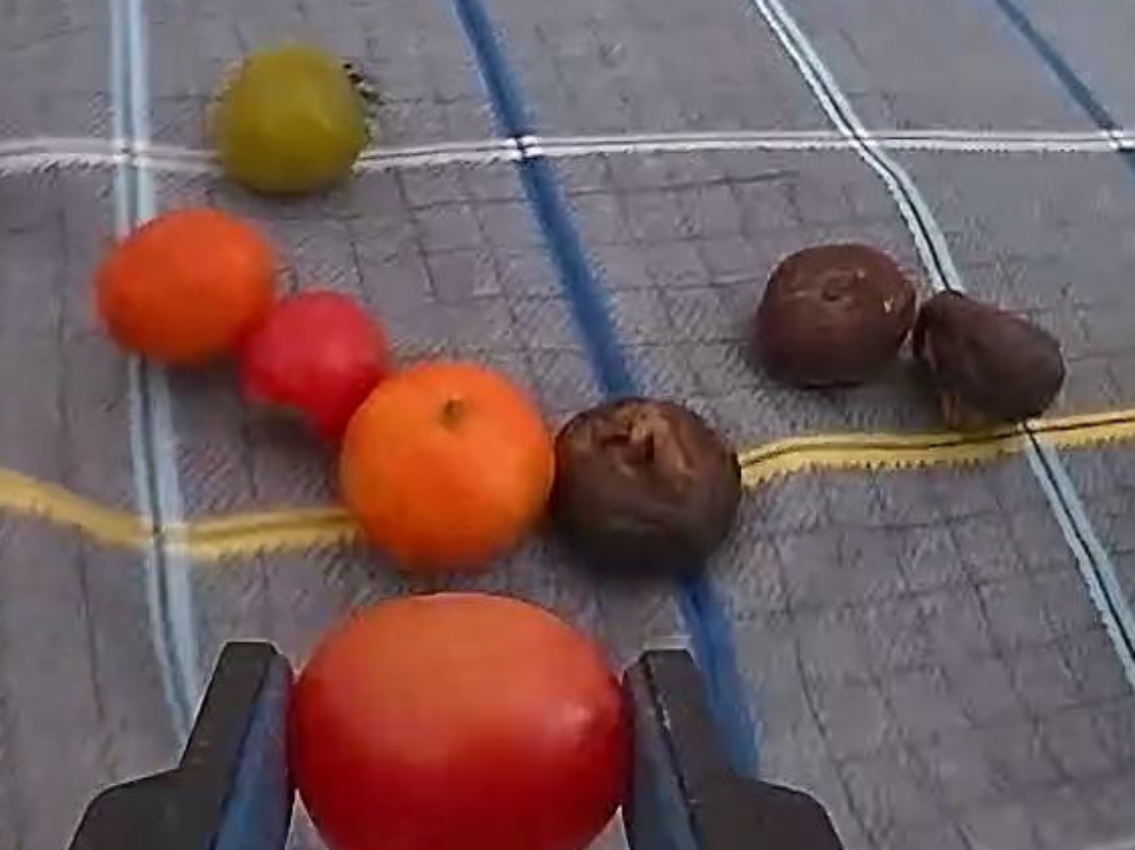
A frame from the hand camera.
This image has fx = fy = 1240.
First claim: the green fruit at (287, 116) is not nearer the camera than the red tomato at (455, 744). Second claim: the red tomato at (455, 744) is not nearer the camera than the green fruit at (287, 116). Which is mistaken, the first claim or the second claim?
the second claim

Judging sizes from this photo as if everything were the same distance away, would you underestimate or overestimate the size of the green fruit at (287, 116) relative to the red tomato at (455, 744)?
underestimate

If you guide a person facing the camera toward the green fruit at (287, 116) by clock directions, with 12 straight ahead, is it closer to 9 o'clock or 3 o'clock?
3 o'clock

